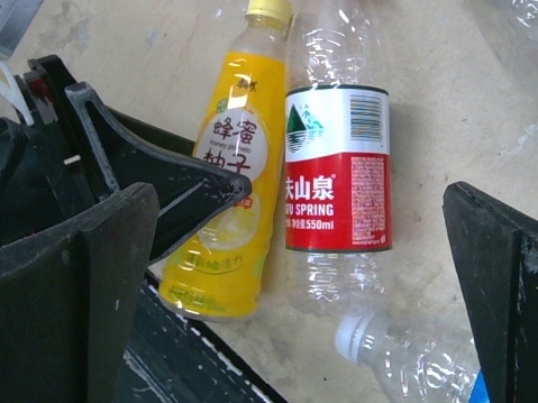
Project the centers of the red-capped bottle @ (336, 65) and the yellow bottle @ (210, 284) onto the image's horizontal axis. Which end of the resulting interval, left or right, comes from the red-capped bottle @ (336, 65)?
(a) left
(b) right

b

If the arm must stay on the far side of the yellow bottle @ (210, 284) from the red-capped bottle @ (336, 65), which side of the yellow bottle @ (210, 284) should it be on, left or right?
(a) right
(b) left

b

